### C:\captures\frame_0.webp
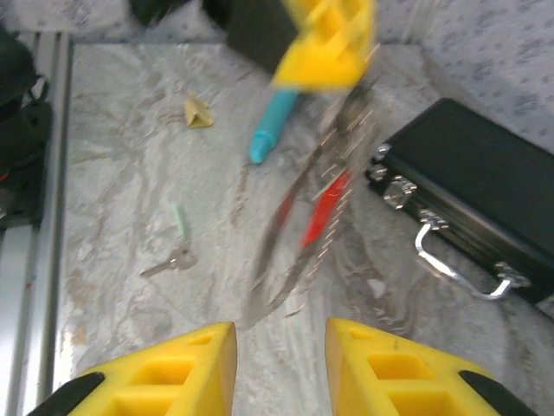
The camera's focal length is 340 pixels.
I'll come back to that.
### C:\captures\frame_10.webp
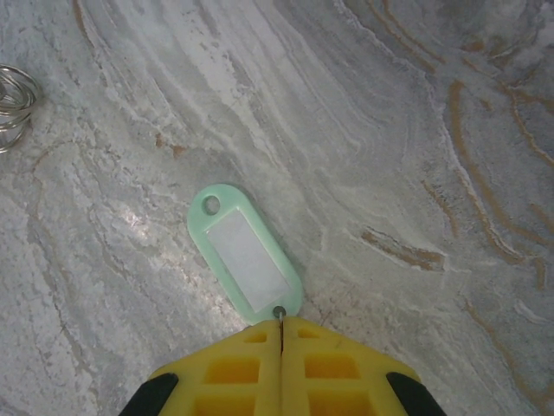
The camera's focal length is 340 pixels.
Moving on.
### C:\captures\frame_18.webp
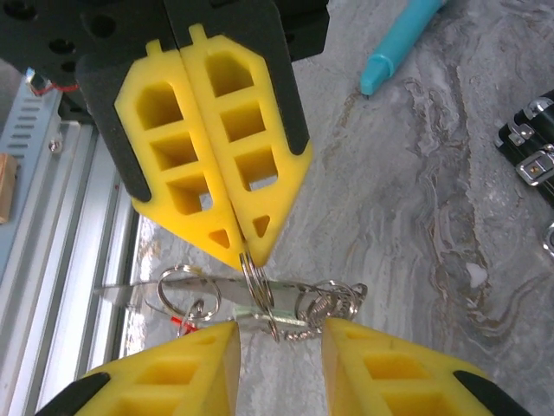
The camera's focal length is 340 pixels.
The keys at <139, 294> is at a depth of 0.268 meters.
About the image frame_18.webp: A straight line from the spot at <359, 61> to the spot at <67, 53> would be 0.354 meters long.
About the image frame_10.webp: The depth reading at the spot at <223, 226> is 0.108 meters.
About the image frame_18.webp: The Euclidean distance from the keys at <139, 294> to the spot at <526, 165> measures 0.364 meters.
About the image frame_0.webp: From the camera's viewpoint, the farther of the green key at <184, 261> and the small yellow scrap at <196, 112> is the small yellow scrap.
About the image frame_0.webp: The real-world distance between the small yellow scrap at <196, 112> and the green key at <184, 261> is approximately 0.220 meters.
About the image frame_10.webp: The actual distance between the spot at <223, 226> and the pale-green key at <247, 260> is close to 0.013 meters.
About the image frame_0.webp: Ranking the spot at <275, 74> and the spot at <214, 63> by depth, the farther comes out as the spot at <214, 63>.
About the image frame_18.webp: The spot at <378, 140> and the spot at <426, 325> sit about 0.181 meters from each other.
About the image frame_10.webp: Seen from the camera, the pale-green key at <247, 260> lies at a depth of 0.107 meters.
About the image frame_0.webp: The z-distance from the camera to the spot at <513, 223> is 0.349 meters.
